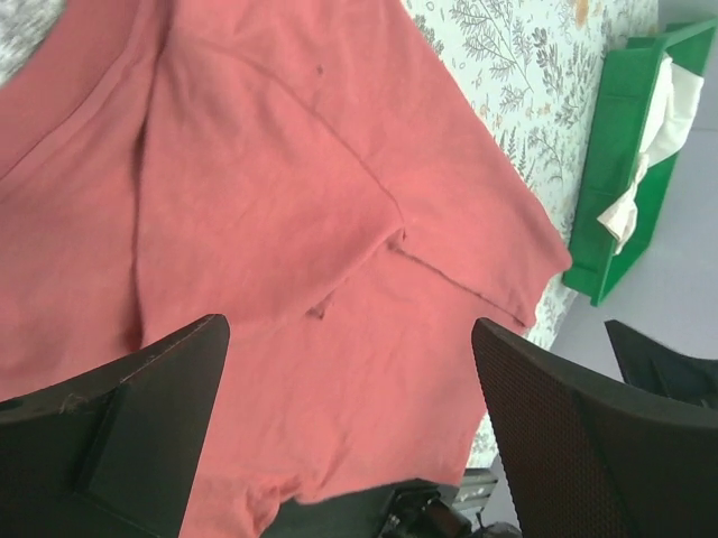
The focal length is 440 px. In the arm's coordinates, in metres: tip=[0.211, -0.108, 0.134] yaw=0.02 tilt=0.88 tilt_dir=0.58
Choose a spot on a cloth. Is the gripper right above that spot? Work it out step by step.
Cloth: pixel (275, 165)
Spot straight below the gripper: (179, 235)
Offset right in the image ≈ 0.062 m
Offset up in the image ≈ 0.027 m
Image right, in the arm's axes = (cos(yaw), sin(yaw)) = (cos(0.02), sin(0.02)) = (1.000, 0.020)
Image up, in the arm's axes = (-sin(yaw), cos(yaw)) = (-0.020, 1.000)
Move = offset right × image right + offset up × image up = 0.062 × (1.000, 0.020) + 0.027 × (-0.020, 1.000) = (0.061, 0.028) m
New position = tip + move = (0.211, -0.108) + (0.061, 0.028) = (0.272, -0.080) m
Length of the move = √(0.061² + 0.028²) = 0.067 m
Lined up (within 0.02 m)? 0.067 ≥ 0.02, so no
